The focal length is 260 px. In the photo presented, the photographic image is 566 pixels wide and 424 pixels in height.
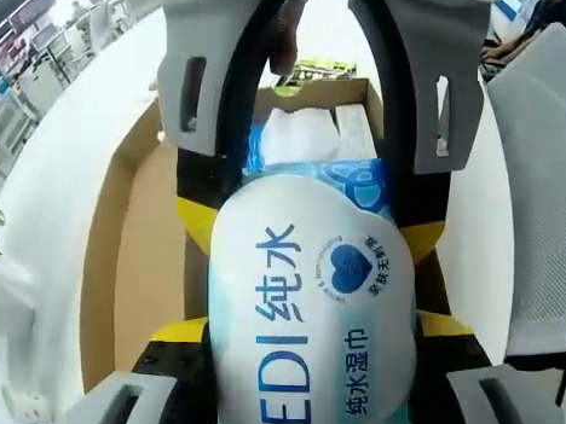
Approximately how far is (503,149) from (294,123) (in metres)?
0.330

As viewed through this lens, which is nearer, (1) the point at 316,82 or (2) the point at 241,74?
(2) the point at 241,74

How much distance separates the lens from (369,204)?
0.312ft

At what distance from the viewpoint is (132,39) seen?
0.616 metres

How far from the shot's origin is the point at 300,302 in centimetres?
8.1

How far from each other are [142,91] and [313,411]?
0.542 m

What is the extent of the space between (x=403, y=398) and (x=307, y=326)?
0.044 metres

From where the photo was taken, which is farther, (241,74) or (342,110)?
(342,110)

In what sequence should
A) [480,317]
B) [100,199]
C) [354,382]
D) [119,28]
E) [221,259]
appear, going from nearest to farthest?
[354,382], [221,259], [480,317], [100,199], [119,28]

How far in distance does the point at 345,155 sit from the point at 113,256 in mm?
254

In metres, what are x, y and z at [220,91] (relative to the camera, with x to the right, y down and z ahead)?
(-0.020, -0.037, 0.072)

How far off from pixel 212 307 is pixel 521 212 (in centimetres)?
36.0

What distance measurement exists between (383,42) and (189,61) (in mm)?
60

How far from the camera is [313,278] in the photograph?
0.272 feet

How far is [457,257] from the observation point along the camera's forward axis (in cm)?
20.7

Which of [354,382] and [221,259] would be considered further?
[221,259]

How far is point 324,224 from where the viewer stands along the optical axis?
0.295 feet

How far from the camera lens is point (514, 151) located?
255 millimetres

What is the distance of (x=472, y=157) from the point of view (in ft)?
0.824

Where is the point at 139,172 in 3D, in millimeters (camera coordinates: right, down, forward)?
(-175, -47, 275)

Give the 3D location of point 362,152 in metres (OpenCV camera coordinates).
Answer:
(0.063, -0.048, 0.196)

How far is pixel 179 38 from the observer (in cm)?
6.2

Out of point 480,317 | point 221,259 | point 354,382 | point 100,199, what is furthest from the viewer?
point 100,199
